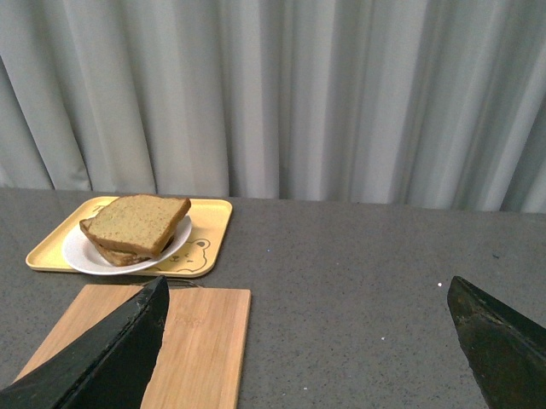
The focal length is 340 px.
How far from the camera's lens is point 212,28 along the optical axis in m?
0.581

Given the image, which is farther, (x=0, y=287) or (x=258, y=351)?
(x=0, y=287)

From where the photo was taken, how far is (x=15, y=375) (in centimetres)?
37.8

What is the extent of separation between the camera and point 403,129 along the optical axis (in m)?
0.639

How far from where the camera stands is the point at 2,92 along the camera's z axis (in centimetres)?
64.5

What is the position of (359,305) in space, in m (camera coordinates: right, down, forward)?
(0.118, 0.134, 0.467)

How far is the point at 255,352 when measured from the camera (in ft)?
1.330

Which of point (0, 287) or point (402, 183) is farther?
point (402, 183)

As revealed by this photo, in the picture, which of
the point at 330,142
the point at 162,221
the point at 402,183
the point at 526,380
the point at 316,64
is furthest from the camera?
the point at 402,183

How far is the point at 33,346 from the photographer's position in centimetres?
41.1

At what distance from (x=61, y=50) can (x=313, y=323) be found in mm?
645

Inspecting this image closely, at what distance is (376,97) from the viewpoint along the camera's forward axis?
63.3 centimetres

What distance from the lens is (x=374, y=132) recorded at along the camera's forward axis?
2.166 feet

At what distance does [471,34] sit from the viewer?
22.31 inches

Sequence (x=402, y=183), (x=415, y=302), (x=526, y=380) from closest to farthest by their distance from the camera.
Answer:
(x=526, y=380)
(x=415, y=302)
(x=402, y=183)

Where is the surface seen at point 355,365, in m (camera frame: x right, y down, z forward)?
(0.094, 0.180, 0.388)

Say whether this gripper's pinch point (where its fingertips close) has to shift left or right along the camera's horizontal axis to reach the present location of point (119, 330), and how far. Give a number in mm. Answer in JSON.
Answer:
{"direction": "left", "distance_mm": 42}

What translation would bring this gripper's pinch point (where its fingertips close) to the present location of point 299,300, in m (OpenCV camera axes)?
(0.028, 0.106, 0.374)

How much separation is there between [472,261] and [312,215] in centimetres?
28.9

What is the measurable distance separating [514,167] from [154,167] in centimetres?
72.5

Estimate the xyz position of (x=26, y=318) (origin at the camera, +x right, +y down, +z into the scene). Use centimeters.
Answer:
(-33.2, 14.7, 45.1)

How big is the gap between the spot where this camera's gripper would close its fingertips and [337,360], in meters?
0.339

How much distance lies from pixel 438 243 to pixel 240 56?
0.481 meters

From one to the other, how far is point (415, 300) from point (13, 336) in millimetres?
531

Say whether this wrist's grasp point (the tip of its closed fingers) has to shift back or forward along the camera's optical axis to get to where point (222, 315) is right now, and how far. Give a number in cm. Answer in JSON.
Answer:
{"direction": "forward", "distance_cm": 32.7}

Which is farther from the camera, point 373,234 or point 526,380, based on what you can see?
point 373,234

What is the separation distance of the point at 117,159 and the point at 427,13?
0.629 metres
